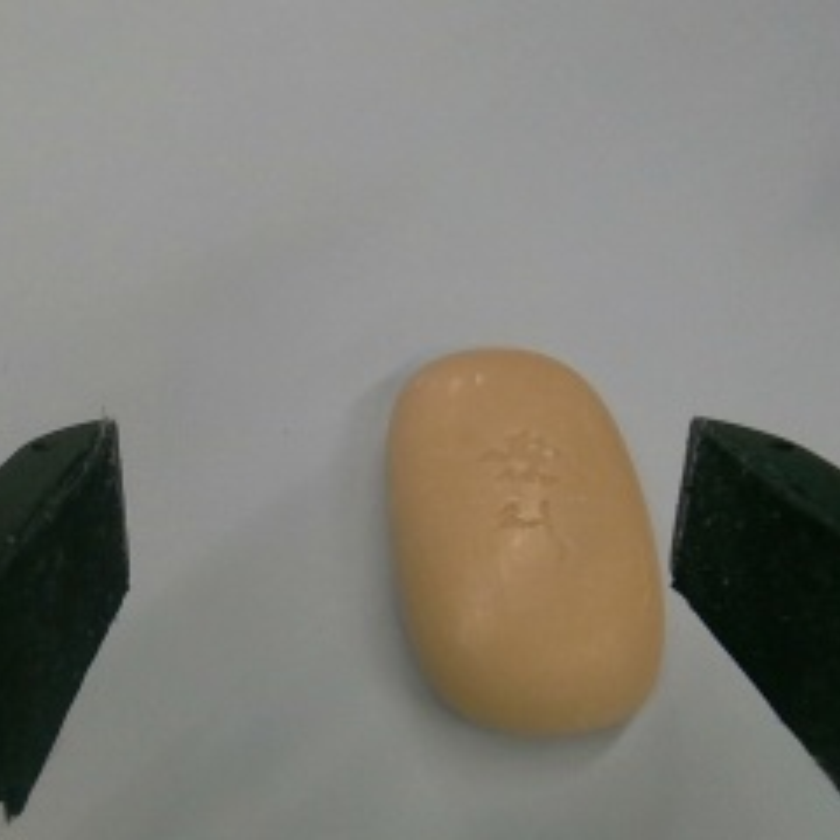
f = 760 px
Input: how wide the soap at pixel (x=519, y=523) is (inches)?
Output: 2.2 in
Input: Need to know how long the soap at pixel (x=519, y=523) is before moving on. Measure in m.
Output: 0.086 m
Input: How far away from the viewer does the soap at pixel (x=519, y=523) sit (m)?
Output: 0.160 m
